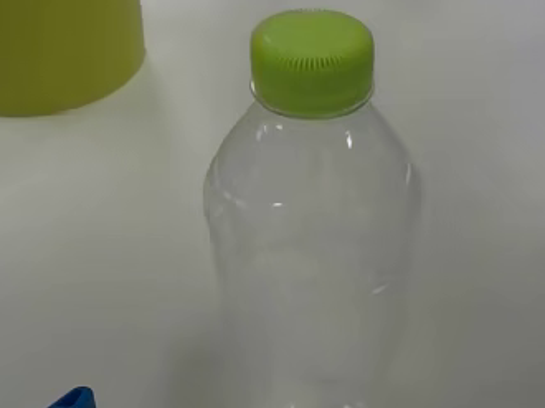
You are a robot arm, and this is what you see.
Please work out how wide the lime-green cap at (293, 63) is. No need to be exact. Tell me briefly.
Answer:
In reality, the lime-green cap at (293, 63) is 0.03 m wide.
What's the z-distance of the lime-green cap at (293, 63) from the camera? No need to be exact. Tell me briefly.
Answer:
The lime-green cap at (293, 63) has a depth from the camera of 0.15 m.
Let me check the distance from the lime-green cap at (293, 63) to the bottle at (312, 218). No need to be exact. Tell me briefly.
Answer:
The Euclidean distance from the lime-green cap at (293, 63) to the bottle at (312, 218) measures 0.04 m.
